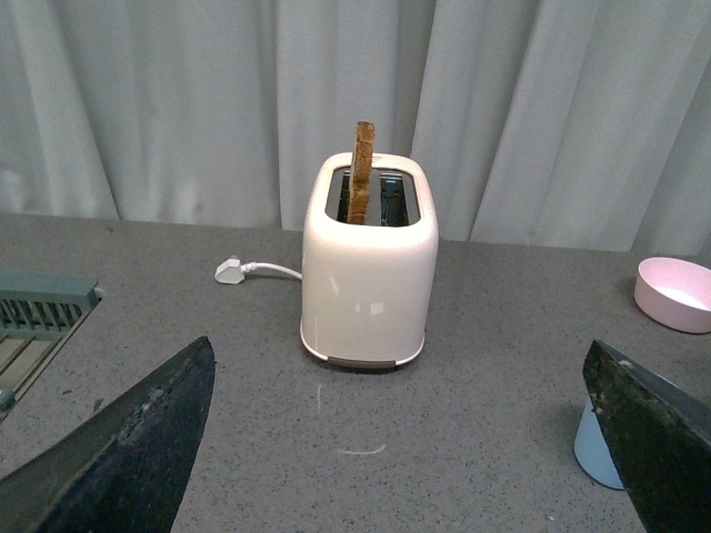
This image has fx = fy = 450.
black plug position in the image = Not in this picture
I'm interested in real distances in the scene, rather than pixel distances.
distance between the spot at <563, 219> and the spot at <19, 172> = 84.4cm
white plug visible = Yes
